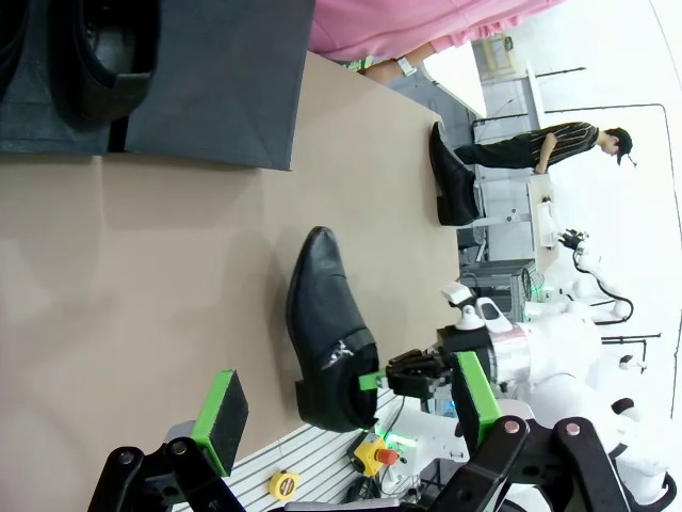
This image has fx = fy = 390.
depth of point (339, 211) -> roughly 64.1 cm
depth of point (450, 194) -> roughly 92.4 cm
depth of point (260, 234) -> roughly 50.5 cm
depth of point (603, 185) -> roughly 298.3 cm
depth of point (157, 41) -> roughly 24.5 cm
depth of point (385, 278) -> roughly 74.4 cm
